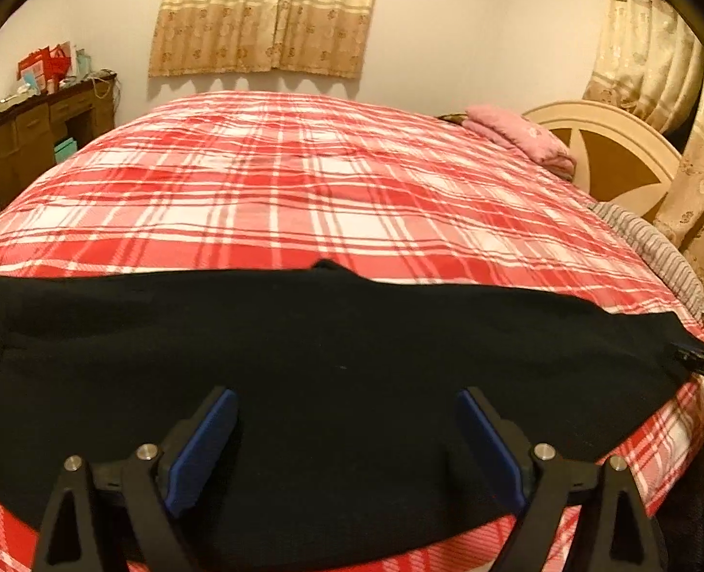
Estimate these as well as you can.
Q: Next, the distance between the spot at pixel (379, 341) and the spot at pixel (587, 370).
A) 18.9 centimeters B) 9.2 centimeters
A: A) 18.9 centimeters
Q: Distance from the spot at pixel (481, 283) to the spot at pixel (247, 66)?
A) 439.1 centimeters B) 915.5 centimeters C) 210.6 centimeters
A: C) 210.6 centimeters
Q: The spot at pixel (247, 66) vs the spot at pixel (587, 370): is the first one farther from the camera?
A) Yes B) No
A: A) Yes
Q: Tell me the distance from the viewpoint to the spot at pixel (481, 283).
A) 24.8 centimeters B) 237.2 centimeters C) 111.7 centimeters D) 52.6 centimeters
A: A) 24.8 centimeters
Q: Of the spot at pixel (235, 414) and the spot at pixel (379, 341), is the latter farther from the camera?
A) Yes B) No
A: A) Yes
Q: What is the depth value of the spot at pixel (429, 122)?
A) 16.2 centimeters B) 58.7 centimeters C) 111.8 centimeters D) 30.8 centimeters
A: C) 111.8 centimeters
